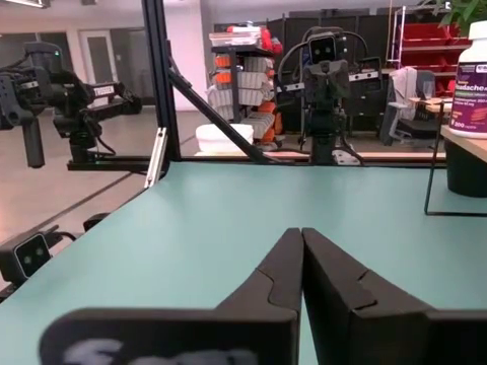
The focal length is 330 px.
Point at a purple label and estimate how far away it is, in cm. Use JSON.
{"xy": [481, 75], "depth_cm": 36.5}
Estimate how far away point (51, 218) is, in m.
2.457
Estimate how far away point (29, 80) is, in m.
0.637
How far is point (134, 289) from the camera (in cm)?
36.9
